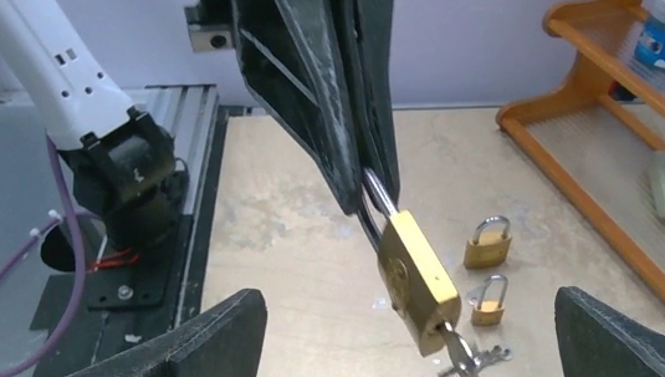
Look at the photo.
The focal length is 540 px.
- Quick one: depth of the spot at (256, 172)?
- 70.8 cm
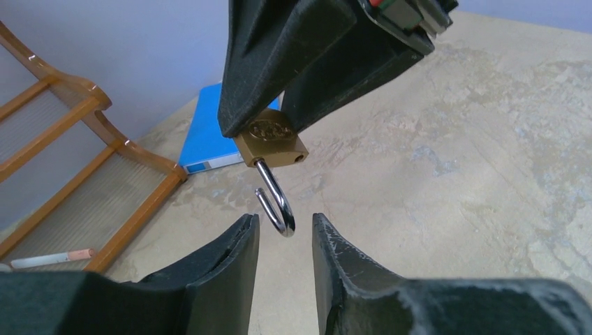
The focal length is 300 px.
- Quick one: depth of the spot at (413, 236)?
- 32.7 cm
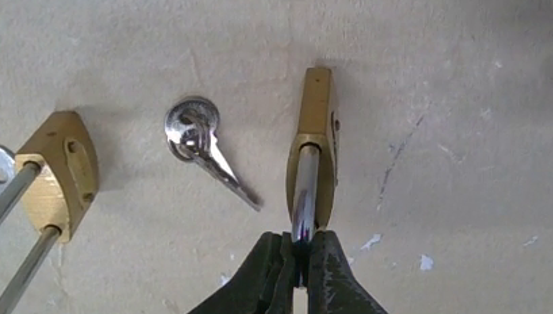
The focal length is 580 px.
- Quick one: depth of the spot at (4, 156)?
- 19.1 cm
